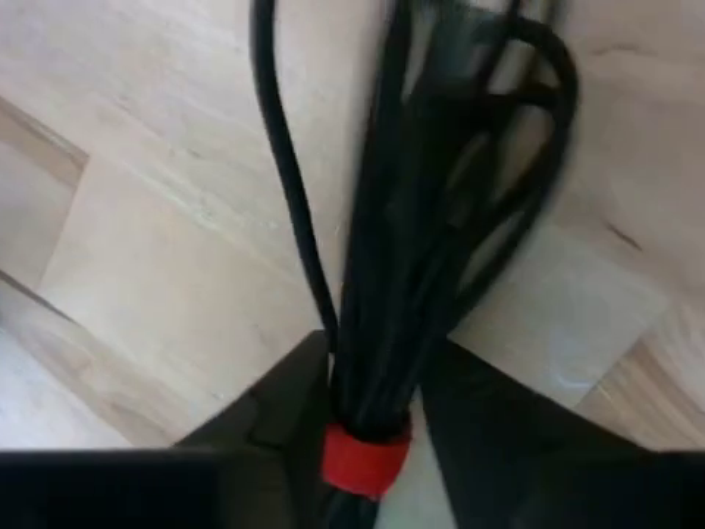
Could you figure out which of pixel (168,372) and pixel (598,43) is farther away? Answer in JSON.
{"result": "pixel (168,372)"}
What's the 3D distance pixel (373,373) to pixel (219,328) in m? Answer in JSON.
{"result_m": 0.041}
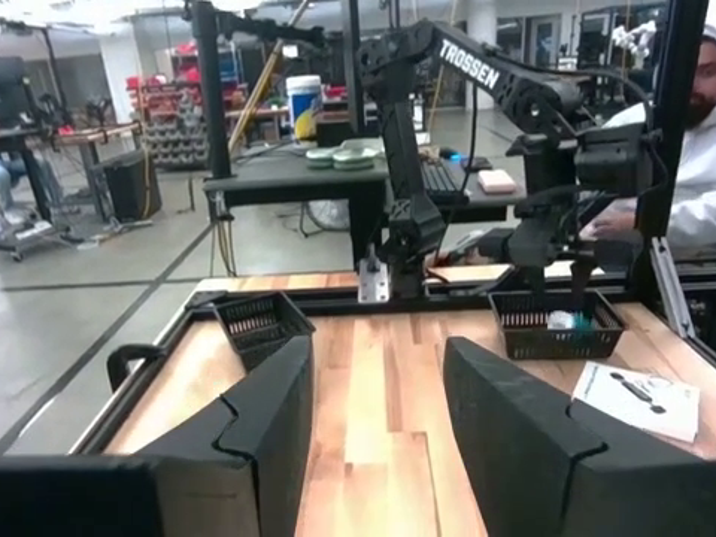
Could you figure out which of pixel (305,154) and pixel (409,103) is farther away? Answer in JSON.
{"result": "pixel (305,154)"}
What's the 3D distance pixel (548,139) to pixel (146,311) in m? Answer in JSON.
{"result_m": 2.250}
